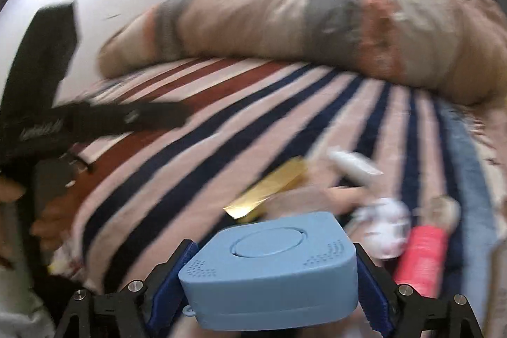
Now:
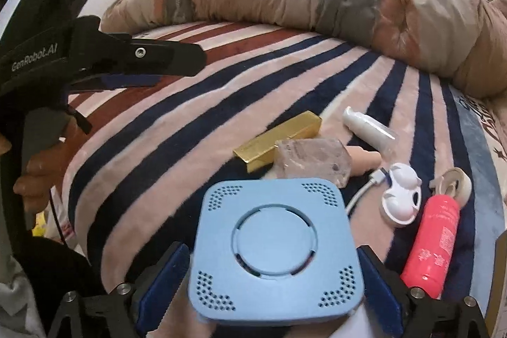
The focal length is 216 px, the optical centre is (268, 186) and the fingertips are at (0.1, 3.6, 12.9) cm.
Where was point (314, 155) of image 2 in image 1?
[301, 204]
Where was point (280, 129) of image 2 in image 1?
[269, 180]
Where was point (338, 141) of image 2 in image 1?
[324, 185]
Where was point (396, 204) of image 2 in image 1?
[381, 241]
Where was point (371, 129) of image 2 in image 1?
[356, 167]
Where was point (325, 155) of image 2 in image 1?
[312, 202]
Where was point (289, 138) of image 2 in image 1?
[277, 189]
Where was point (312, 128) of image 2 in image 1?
[300, 174]
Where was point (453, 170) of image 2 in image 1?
[436, 197]
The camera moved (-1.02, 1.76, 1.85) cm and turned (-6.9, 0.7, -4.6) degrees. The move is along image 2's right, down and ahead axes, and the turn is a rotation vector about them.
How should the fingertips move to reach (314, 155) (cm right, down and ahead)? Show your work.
Same point in image 1: (301, 204)
Lens distortion: small
Without the rotation = (301, 204) rotated by (6.9, -0.7, 4.6) degrees = (298, 180)
Parallax in y = 180 - 155 = 25 px
Pixels from centre = 180 - 186 = -6 px
Depth = (focal length * move down - pixels from centre * move ahead) / parallax = (216 * 1.76 - (-6) * 1.85) / 25 = (380.16 - (-11.1)) / 25 = 391.26 / 25 = 15.7 cm
Right of the camera = (x - centre x) * depth / focal length = (314 - 268) * 15.7 / 216 = 3.3 cm
Down from the camera = (y - centre y) * depth / focal length = (155 - 186) * 15.7 / 216 = -2.3 cm
From the fingertips = (right, down, depth) - fingertips = (3.3, -2.3, 15.7) - (0.1, 3.6, 12.9) = (3.2, -5.9, 2.8) cm
Between the fingers? no
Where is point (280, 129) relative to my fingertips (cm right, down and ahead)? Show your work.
Same point in image 1: (269, 180)
Lens distortion: small
Without the rotation = (269, 180) rotated by (6.9, -0.7, 4.6) degrees = (268, 154)
Parallax in y = 154 - 129 = 25 px
Pixels from centre = 154 - 186 = -32 px
Depth = (focal length * move down - pixels from centre * move ahead) / parallax = (216 * 1.76 - (-32) * 1.85) / 25 = (380.16 - (-59.2)) / 25 = 439.36 / 25 = 17.6 cm
Right of the camera ~ 1.0 cm
Down from the camera ~ -4.8 cm
From the fingertips = (right, down, depth) - fingertips = (1.0, -4.8, 17.6) - (0.1, 3.6, 12.9) = (0.9, -8.4, 4.7) cm
Between the fingers? no
